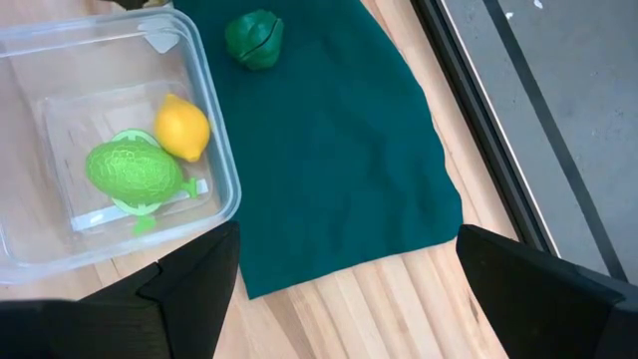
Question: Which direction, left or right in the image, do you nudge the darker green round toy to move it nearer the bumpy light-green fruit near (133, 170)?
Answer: Left.

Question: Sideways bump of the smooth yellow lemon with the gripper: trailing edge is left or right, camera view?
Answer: Right.

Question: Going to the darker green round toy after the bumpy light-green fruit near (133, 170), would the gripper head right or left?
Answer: Right.

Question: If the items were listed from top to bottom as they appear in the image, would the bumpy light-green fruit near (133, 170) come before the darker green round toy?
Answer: No.

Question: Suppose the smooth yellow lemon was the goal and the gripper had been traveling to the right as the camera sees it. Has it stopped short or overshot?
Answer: Overshot.

